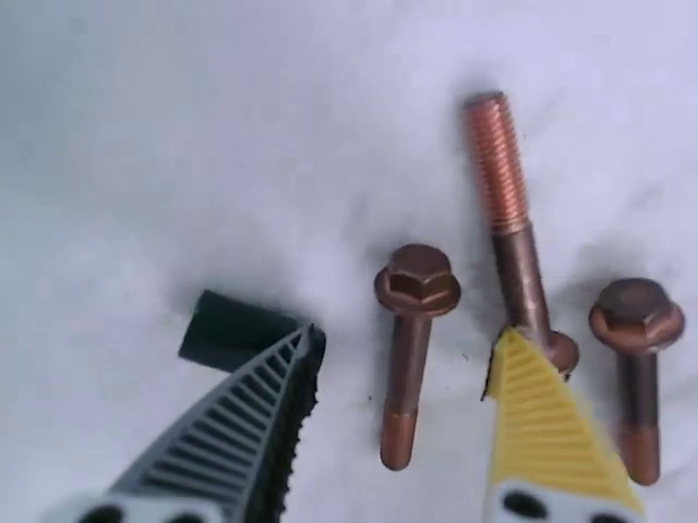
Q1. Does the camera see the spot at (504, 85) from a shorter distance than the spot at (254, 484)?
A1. No

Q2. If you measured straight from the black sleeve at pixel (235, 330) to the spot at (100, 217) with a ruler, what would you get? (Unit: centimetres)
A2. Approx. 4.4 cm

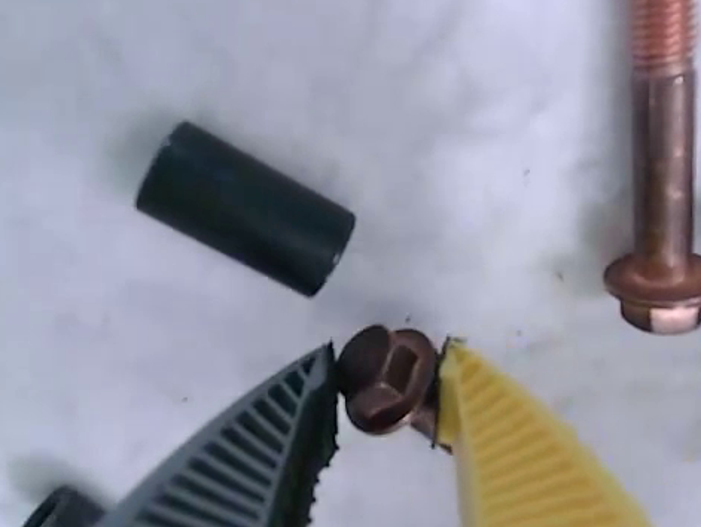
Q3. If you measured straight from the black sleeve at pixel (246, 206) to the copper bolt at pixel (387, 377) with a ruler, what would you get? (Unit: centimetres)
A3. Approx. 3.9 cm

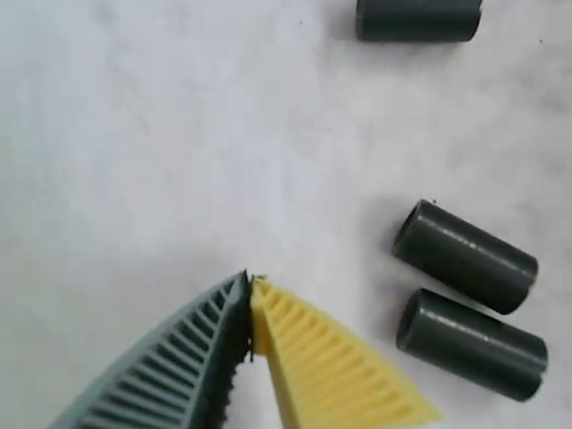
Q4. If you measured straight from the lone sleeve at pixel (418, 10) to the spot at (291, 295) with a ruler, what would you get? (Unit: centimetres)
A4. Approx. 9.1 cm

